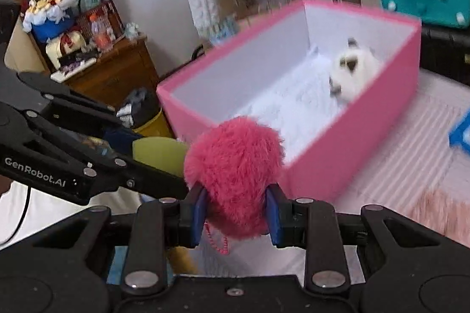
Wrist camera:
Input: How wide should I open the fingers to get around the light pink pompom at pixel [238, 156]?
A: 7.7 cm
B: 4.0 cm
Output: B
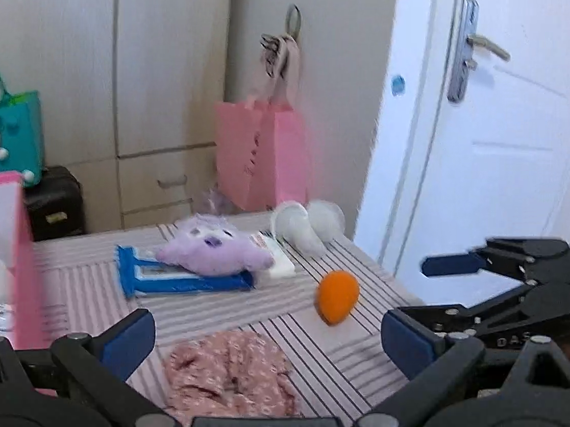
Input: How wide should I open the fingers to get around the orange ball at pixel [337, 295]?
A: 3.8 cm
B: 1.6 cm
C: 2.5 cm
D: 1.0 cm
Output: A
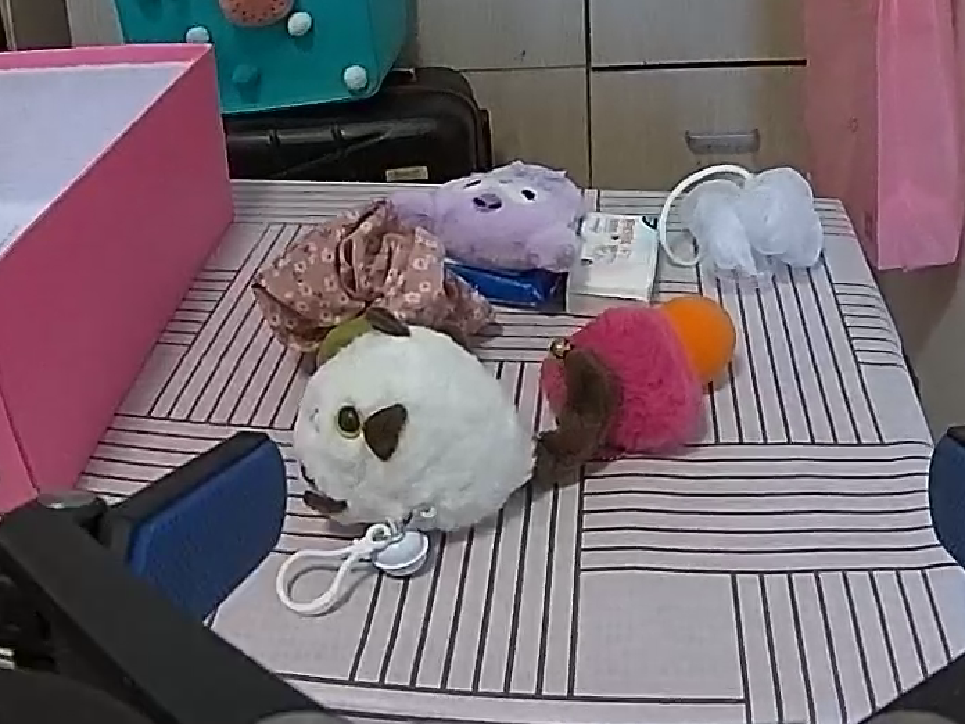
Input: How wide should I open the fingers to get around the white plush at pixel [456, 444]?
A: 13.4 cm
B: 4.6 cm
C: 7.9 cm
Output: C
